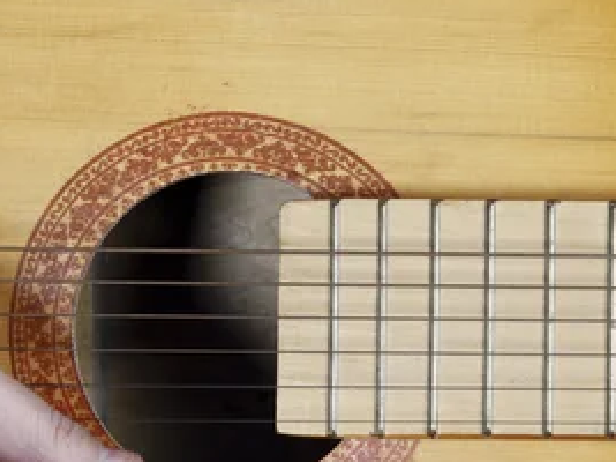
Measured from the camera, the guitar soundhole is 570mm away.
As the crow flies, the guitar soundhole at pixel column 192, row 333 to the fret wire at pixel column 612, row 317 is 143mm.
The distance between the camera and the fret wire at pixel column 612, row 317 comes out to 483mm.
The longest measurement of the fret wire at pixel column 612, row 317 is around 59mm.
